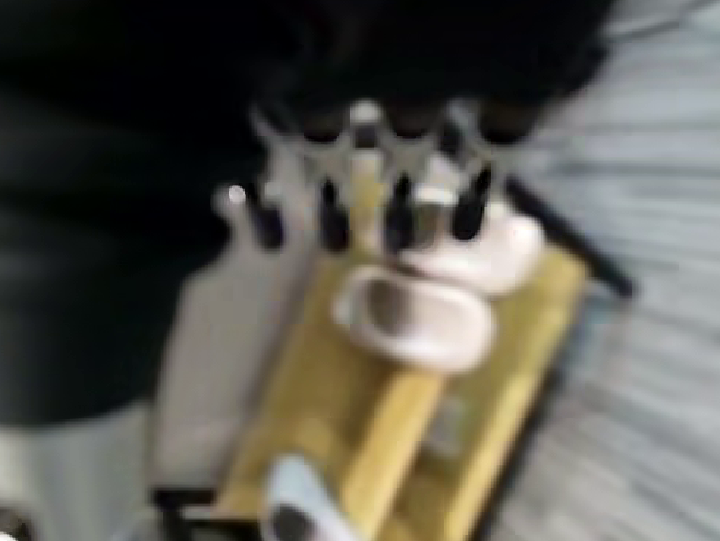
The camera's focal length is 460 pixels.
Depth comparison between the spot at pixel 141,390 and the spot at pixel 78,333: which is farther? Answer in a sentence.

Measured from the camera, the farther of the spot at pixel 141,390 and the spot at pixel 78,333 is the spot at pixel 141,390.

Depth comparison between the spot at pixel 405,424 and the spot at pixel 68,116: which is farther? Answer in a sentence.

Measured from the camera, the farther of the spot at pixel 405,424 and the spot at pixel 68,116 is the spot at pixel 405,424.

Depth comparison between the spot at pixel 13,178 and the spot at pixel 650,195: which is farther? Answer in a sentence.

Measured from the camera, the farther of the spot at pixel 13,178 and the spot at pixel 650,195 is the spot at pixel 650,195.

How far away does the spot at pixel 75,362 sit from the point where this was shot? Answer in a sentence.

The camera sees the spot at pixel 75,362 at a depth of 105mm.

Determine the distance from the spot at pixel 13,178 to the spot at pixel 68,116. Answer in a sentence.

The spot at pixel 68,116 lies at a distance from the spot at pixel 13,178 of about 17mm.

Estimate, in the real 3D scene, the distance from the spot at pixel 405,424 to the spot at pixel 650,195. Answer in a sentence.

The actual distance between the spot at pixel 405,424 and the spot at pixel 650,195 is close to 513mm.

